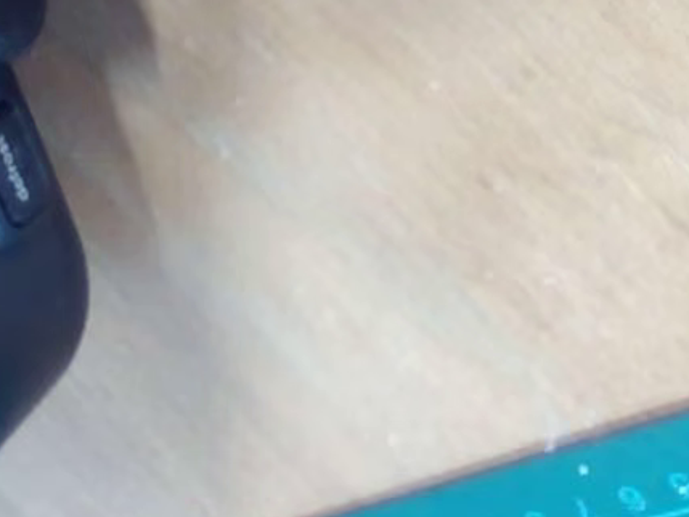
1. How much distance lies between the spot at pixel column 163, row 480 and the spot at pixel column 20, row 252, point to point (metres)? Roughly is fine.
0.14
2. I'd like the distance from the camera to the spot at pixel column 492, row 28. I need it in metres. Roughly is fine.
0.28
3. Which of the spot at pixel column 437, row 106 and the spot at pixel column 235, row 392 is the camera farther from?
spot at pixel column 235, row 392
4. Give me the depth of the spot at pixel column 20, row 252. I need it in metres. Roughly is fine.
0.28
